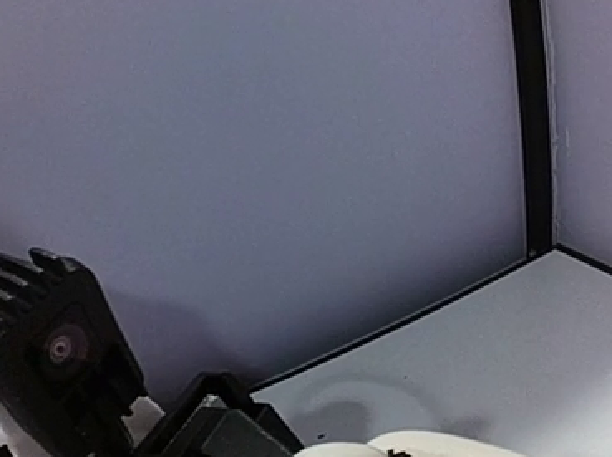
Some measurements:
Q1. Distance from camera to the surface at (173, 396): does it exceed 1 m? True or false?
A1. False

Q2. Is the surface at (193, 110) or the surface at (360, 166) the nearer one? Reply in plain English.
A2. Of the surface at (193, 110) and the surface at (360, 166), nearest the camera position is the surface at (193, 110).

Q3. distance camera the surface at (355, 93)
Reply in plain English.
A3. The image puts the surface at (355, 93) at a depth of 0.614 m.

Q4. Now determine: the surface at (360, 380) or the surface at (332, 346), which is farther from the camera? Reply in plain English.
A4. Comparing the surface at (360, 380) with the surface at (332, 346), the object at greater depth is the surface at (332, 346).

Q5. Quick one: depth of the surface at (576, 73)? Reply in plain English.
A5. In this image, the depth of the surface at (576, 73) is roughly 0.647 m.

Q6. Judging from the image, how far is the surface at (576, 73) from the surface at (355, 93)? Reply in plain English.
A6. A string stretched from the surface at (576, 73) to the surface at (355, 93) would measure 0.294 m.

